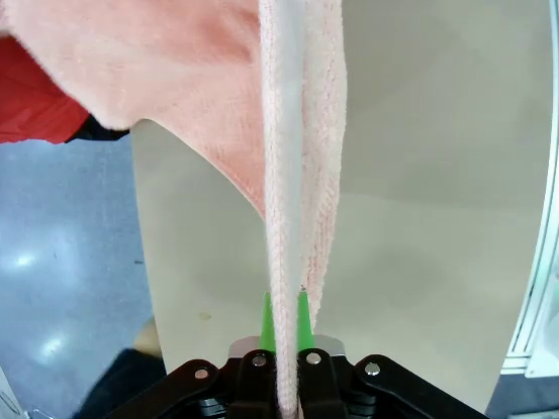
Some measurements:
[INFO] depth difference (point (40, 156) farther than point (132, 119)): 124 cm
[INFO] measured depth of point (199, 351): 61 cm
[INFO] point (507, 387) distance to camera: 151 cm
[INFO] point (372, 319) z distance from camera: 51 cm
